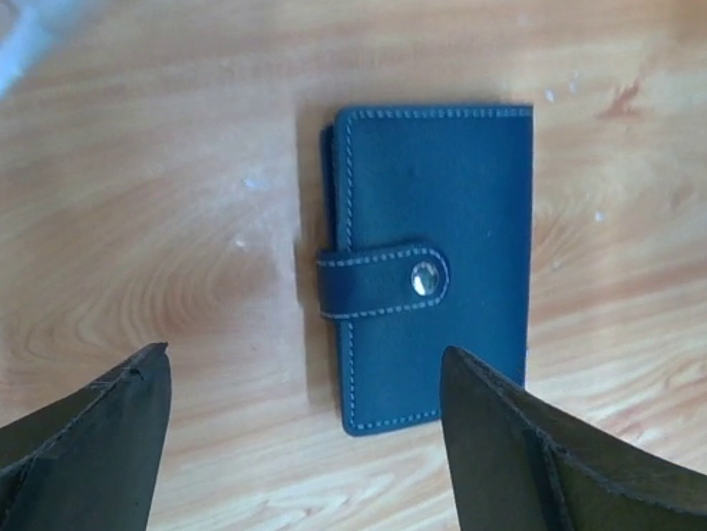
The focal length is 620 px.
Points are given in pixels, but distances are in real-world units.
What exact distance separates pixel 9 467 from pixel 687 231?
0.283m

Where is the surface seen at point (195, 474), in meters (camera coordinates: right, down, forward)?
(-0.052, 0.068, 0.197)

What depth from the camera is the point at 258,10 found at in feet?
0.595

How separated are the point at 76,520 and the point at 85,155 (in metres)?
0.111

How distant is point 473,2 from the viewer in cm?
21.2

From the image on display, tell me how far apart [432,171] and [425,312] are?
45mm

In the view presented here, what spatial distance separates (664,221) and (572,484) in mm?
227

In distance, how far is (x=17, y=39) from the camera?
12.2cm

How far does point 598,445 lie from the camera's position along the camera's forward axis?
0.090 m

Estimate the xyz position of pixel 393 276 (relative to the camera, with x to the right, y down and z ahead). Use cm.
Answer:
(1.2, 0.3, 19.3)

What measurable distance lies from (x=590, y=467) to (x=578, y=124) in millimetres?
188

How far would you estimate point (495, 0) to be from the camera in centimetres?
21.6

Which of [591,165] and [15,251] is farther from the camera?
[591,165]

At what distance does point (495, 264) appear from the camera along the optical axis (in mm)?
214

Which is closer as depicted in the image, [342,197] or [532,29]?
[342,197]

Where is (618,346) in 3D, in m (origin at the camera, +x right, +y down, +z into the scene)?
(0.114, 0.035, 0.275)

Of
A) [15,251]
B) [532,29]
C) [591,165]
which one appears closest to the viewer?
[15,251]

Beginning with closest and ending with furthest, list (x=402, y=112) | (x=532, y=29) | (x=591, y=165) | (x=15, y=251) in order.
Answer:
(x=15, y=251), (x=402, y=112), (x=532, y=29), (x=591, y=165)

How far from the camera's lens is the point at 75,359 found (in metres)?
0.174

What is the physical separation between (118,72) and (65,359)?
82mm

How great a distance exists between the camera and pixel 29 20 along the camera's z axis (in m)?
0.121

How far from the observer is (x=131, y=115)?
0.170 m

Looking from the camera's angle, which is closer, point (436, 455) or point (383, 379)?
point (383, 379)
